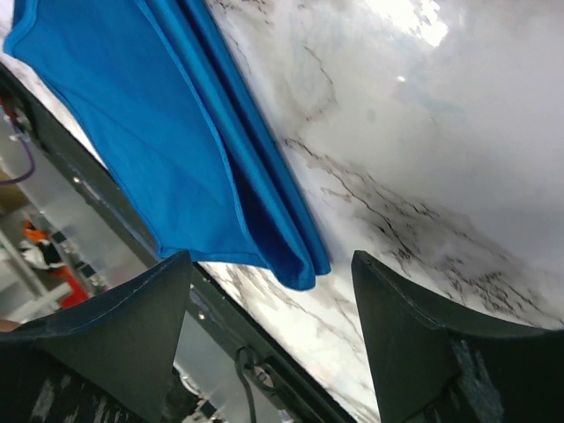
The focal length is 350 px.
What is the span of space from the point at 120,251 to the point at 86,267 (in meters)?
0.372

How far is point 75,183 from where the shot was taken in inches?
18.25

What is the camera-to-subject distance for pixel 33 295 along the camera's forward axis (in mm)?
1869

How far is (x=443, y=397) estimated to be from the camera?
0.214ft

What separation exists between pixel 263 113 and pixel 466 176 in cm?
8.9

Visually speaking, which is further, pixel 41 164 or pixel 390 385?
pixel 41 164

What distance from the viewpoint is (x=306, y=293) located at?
8.70 inches

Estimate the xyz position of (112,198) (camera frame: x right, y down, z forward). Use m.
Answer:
(-0.200, -0.017, 0.400)

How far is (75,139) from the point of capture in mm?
379

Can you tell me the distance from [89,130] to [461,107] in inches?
12.33

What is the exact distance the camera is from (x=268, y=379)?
34.9cm

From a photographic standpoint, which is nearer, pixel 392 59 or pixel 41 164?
pixel 392 59

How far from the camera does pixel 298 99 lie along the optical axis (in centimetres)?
14.0

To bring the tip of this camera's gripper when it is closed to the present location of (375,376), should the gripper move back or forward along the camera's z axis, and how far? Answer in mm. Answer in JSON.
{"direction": "back", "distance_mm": 36}

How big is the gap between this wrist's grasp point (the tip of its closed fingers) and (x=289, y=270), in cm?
3.5

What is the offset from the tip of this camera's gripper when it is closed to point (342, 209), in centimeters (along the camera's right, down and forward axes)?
(3.2, -2.1, 0.9)

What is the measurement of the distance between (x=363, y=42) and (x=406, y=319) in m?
0.085

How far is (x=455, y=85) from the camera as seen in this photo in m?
0.099

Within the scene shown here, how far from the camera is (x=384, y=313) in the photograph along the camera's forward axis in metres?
0.101

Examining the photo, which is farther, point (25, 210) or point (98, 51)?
point (25, 210)

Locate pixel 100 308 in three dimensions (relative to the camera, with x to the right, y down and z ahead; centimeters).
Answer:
(-4.6, 2.4, 8.6)

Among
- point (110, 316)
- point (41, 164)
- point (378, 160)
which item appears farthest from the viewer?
point (41, 164)

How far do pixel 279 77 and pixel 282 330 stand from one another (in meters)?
0.206

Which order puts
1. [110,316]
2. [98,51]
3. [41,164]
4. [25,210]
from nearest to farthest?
[110,316] → [98,51] → [41,164] → [25,210]

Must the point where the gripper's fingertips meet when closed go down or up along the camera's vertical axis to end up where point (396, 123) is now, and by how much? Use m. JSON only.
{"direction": "up", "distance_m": 0.050}

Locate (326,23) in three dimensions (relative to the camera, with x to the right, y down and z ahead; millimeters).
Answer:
(14, -63, 114)

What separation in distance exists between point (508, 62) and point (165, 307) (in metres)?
0.124
